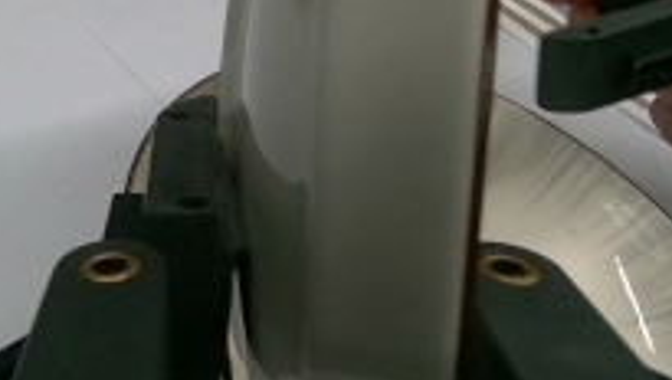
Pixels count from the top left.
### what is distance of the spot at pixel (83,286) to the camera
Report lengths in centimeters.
Close to 7 cm.

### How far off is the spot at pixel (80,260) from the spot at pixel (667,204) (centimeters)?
About 31 cm apart.

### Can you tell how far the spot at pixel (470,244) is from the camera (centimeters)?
The depth is 6 cm.

